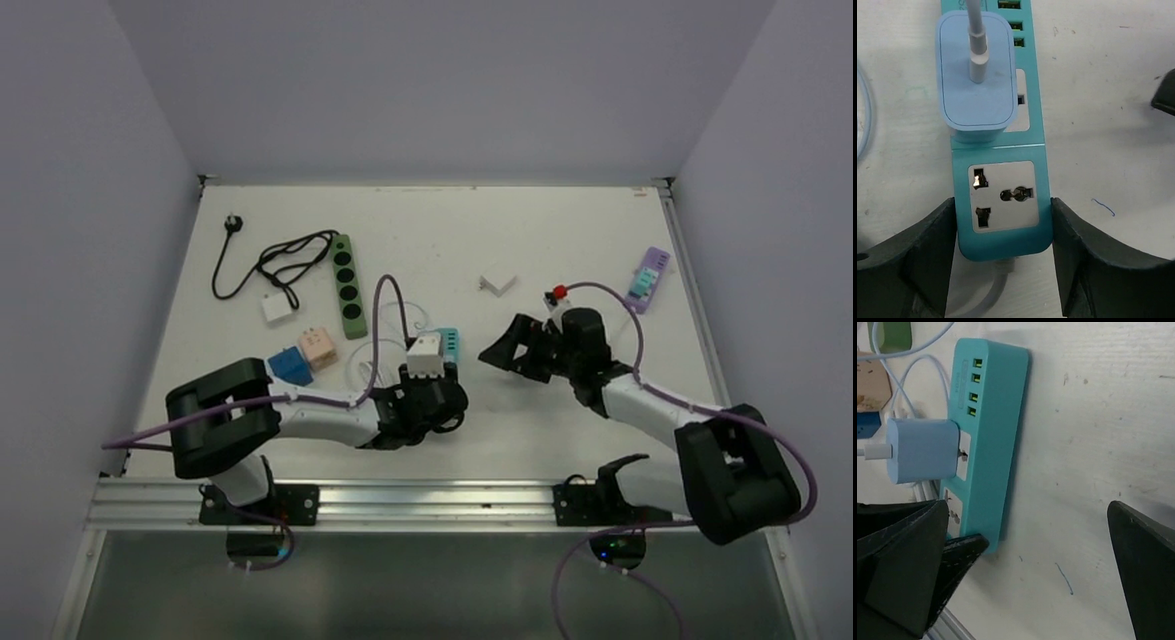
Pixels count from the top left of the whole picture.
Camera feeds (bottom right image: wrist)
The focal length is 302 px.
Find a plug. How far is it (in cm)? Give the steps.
Location: (921, 451)
Opposite edges: (892, 450), (957, 452)
Span in pixels = sqrt((957 - 892)^2 + (452 - 450)^2) = 65 px
Physical span: about 4.2 cm
Depth = focal length * physical span / span in pixels = 302 * 4.2 / 65 = 19.5 cm
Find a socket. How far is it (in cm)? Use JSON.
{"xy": [998, 421], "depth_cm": 20.0}
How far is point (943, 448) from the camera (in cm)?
20.4
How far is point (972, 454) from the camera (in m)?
0.200
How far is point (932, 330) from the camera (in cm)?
28.8
